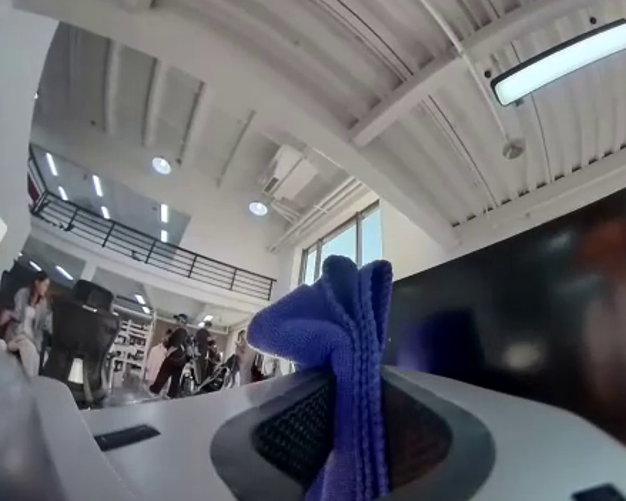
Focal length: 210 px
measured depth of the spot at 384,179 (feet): 6
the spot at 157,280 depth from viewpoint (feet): 17
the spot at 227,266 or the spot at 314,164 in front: spot at 314,164
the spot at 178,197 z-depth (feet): 20
